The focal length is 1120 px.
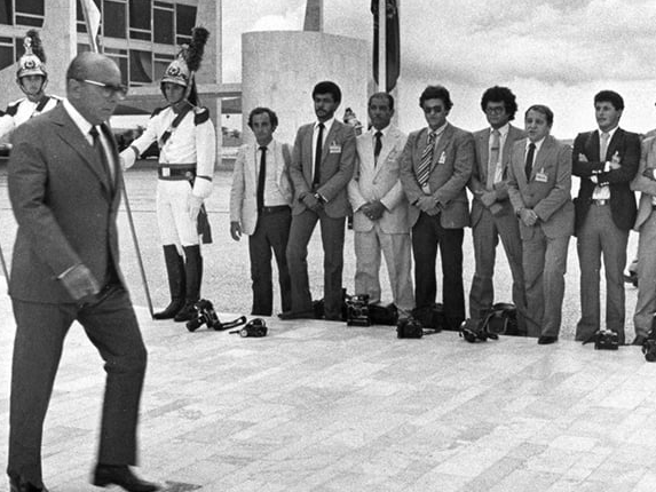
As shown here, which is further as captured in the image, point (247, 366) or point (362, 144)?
point (362, 144)

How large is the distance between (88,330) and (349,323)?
4694 millimetres

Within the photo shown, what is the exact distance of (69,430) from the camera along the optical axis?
5828 mm

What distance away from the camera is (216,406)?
6381mm

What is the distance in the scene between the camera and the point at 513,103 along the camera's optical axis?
29.5 feet

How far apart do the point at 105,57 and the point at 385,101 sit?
17.1ft

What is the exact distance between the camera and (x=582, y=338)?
335 inches

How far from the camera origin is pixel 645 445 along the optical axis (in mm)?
5667

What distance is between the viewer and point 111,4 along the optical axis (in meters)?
40.8

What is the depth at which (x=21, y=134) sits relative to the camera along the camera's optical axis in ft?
14.8

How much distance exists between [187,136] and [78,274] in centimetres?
505

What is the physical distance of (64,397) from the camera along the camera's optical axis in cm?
657

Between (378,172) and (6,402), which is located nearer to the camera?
(6,402)

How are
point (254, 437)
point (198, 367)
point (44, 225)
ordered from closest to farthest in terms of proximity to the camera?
point (44, 225) → point (254, 437) → point (198, 367)

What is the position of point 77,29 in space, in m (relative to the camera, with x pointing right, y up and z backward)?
(-7.91, 6.84, -34.65)

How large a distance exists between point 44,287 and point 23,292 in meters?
0.09

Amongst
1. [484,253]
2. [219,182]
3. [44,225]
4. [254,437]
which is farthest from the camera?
[219,182]

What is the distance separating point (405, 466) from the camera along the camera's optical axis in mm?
5230

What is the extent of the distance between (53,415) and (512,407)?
2561 mm

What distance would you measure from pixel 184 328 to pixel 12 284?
14.4 ft

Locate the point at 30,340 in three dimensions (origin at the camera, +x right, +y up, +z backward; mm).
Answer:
(-1231, -391, -4581)

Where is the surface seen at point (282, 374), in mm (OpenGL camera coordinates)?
(-299, -830, -7266)
